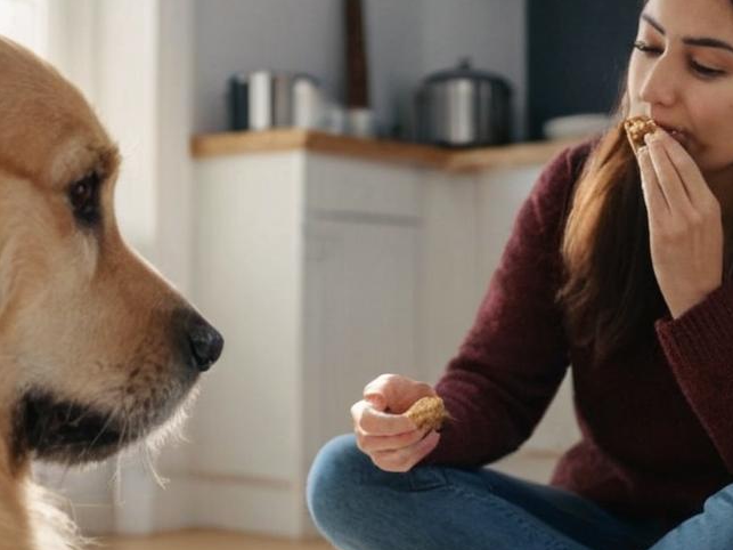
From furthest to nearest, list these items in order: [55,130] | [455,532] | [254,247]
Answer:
1. [254,247]
2. [455,532]
3. [55,130]

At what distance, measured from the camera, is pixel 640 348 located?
1.78 meters

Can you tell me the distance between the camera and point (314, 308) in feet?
11.2

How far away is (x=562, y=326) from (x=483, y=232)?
207 cm

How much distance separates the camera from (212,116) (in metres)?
3.67

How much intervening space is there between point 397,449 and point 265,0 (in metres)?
2.45

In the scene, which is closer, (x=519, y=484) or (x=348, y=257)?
(x=519, y=484)

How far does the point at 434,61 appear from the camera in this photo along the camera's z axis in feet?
14.4

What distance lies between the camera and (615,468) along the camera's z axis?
1.85 meters

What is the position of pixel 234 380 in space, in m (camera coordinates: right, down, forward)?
(-0.34, 0.27, 3.49)

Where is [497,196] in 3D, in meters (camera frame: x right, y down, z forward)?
(0.37, -0.22, 3.86)

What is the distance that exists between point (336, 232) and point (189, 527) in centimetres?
85

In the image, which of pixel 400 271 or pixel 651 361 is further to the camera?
pixel 400 271

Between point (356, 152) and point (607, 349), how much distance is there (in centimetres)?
187

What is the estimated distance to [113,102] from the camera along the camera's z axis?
349 cm

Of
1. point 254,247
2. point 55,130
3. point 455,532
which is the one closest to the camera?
point 55,130

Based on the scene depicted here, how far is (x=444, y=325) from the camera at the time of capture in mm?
3952

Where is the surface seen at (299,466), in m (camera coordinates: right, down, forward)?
(-0.17, 0.47, 3.36)

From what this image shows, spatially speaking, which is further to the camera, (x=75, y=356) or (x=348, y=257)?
(x=348, y=257)

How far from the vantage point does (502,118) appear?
4.10m

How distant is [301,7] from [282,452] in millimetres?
1347

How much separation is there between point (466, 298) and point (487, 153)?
0.43 meters

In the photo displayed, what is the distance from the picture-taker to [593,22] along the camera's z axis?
451 centimetres
